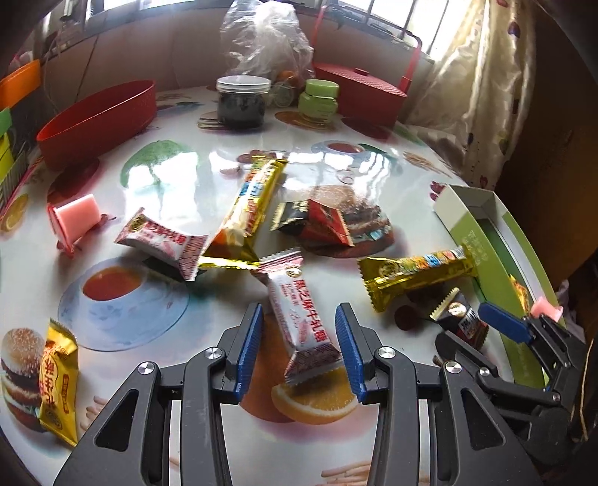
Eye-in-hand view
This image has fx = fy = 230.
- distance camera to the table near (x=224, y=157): 21.5 cm
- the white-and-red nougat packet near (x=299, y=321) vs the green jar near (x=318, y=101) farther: the green jar
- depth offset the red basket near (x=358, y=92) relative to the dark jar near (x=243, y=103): 7.7 cm
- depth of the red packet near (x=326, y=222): 16.5 cm
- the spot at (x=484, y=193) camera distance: 24.2 cm
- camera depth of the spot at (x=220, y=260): 13.0 cm
